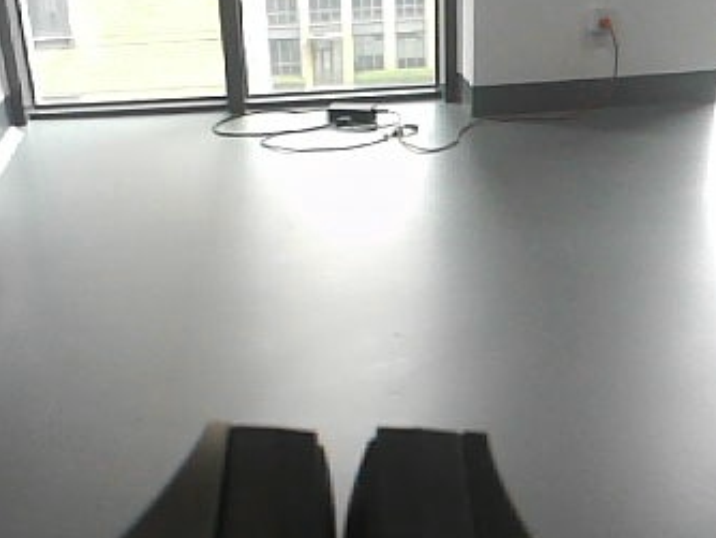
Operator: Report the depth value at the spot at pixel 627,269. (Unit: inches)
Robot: About 94.6 inches
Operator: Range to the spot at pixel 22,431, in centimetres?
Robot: About 184.4 centimetres
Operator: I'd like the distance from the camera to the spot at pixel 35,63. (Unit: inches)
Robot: About 149.1 inches
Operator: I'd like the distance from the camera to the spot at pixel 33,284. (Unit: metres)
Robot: About 2.438 metres
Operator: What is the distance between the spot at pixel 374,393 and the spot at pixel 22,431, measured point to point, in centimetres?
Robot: About 63.2 centimetres
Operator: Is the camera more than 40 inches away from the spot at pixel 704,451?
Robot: Yes
